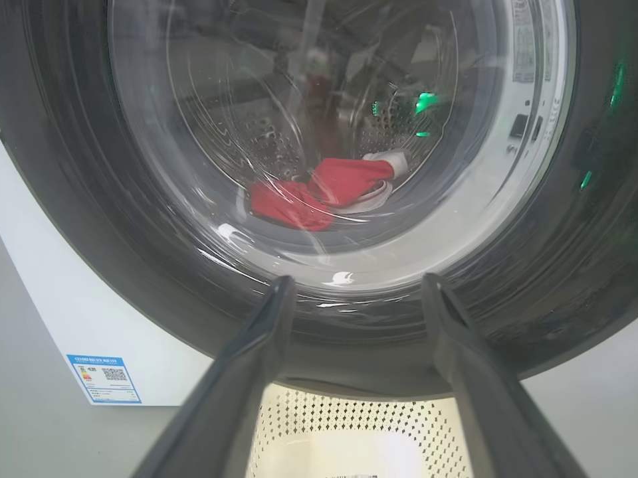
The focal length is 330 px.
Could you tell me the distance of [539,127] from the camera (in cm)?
27.8

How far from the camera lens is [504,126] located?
0.286 metres

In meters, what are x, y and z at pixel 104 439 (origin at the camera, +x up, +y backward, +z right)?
(-0.275, -0.467, -0.292)

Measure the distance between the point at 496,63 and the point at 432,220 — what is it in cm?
15.9

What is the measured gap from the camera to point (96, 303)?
14.78 inches

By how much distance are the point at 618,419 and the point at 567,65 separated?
24.21 inches

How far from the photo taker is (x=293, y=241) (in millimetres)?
351

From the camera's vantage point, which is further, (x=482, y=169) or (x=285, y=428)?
(x=285, y=428)

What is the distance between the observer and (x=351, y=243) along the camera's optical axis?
351 millimetres

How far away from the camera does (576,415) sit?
0.499m

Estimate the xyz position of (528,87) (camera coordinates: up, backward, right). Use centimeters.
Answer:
(13.8, -26.6, 19.0)

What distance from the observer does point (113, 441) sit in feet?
1.531

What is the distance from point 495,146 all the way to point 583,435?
0.519 metres

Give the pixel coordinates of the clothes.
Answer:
(321, 193)

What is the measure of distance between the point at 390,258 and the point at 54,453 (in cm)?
51.1

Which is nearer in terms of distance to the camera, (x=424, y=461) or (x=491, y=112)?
(x=491, y=112)

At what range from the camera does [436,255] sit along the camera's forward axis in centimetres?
34.4

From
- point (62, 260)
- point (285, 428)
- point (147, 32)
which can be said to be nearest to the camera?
point (147, 32)
